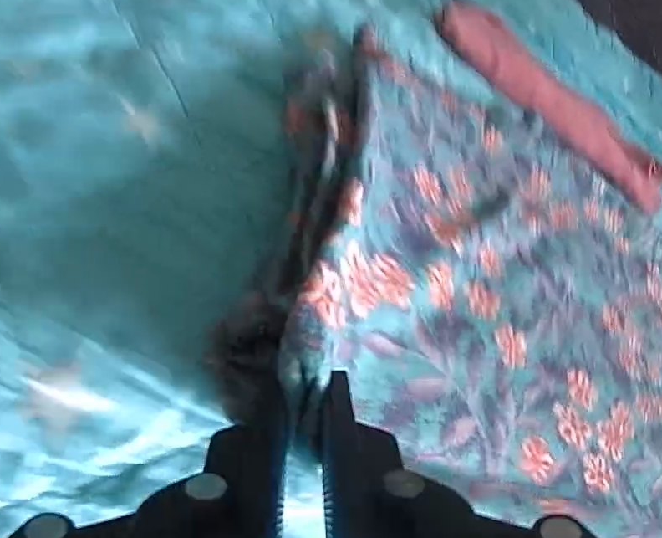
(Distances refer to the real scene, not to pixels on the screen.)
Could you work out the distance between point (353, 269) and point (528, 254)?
Roughly 11.3 centimeters
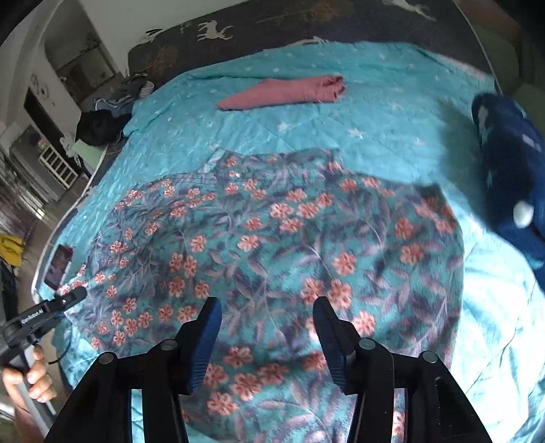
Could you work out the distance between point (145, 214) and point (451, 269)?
Roughly 35.5 centimeters
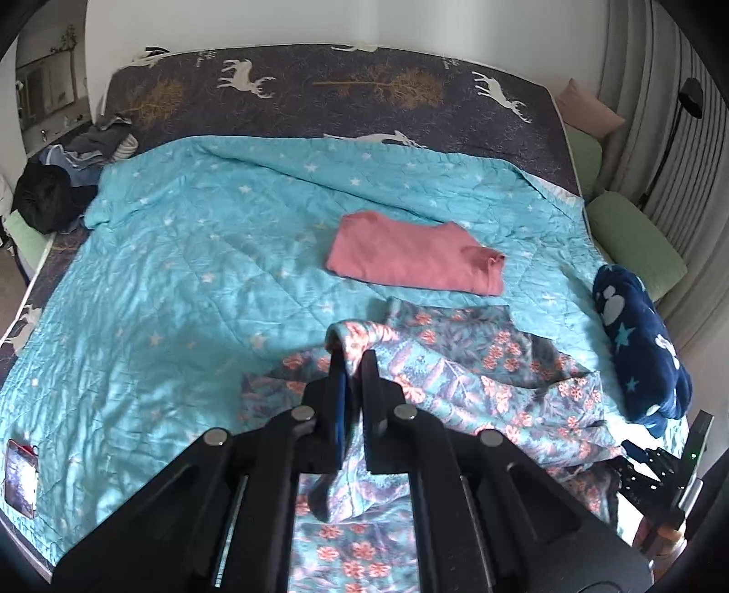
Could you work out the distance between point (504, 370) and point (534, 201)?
Roughly 67.5 centimeters
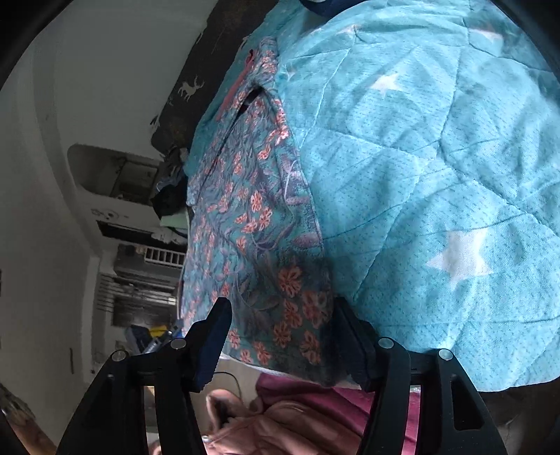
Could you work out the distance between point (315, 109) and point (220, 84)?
Roughly 117.1 centimeters
